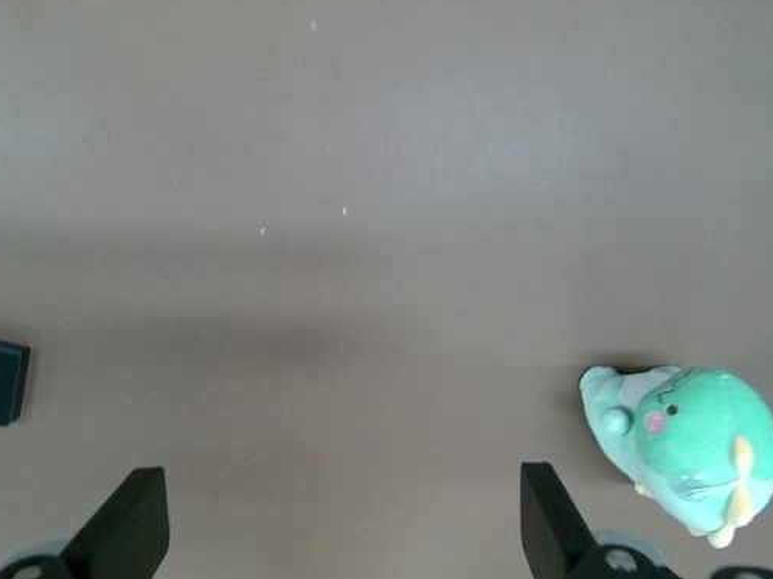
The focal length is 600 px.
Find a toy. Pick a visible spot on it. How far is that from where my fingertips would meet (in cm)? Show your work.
Where the fingertips would meet: pixel (344, 475), depth ≈ 16.4 cm
Toy: pixel (688, 433), depth ≈ 44.4 cm
Ahead = object depth − fingertip depth = 44.4 − 16.4 = 28.0 cm
Right of the fingertips ≈ 23.7 cm
Down from the fingertips ≈ 7.2 cm
Distance = √(ahead² + right² + down²) = √(28.0² + 23.7² + 7.2²) = 37.4 cm
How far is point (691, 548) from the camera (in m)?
0.630
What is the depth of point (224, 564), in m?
0.638
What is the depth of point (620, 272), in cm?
59.5
